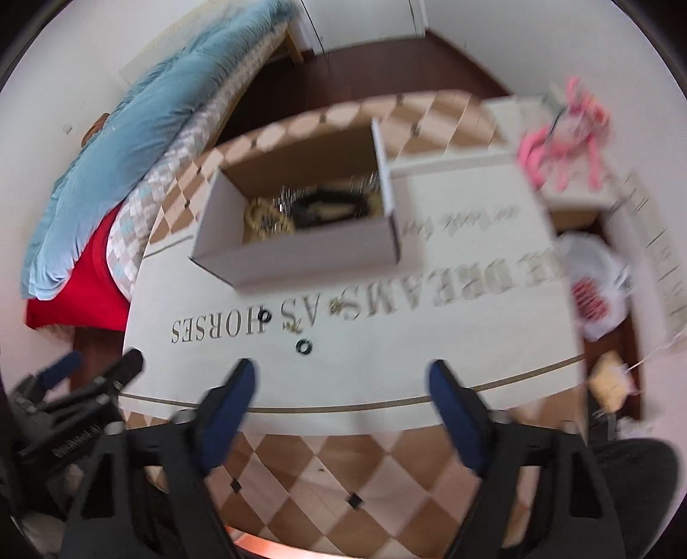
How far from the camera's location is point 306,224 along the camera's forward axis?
24.7cm

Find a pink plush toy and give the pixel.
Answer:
[563,133]

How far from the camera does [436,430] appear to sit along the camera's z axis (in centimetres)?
17.5

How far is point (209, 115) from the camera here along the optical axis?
0.548 meters

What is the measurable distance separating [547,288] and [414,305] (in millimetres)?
128

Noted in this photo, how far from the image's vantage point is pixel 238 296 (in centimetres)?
26.8

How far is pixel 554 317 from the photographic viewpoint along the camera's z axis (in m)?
0.174

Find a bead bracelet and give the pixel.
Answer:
[266,219]

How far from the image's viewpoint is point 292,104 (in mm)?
1211

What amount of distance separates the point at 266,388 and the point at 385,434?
0.370 feet

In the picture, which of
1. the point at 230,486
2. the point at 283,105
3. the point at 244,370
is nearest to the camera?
the point at 244,370

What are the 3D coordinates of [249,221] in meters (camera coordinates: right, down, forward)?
(-0.108, -0.084, 0.292)

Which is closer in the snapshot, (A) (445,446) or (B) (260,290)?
(A) (445,446)

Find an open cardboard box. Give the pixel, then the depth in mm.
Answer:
(300, 254), 212 mm

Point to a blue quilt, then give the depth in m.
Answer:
[142, 128], 0.374 m

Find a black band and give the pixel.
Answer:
[330,206]

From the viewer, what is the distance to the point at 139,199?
0.406 m

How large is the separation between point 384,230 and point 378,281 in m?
0.059

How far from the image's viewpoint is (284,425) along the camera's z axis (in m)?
0.208

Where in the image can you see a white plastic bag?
(597, 288)

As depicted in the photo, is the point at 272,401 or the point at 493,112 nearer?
the point at 272,401

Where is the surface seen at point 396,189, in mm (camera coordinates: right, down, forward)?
(59, -108, 260)

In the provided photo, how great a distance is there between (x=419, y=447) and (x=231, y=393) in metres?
0.157
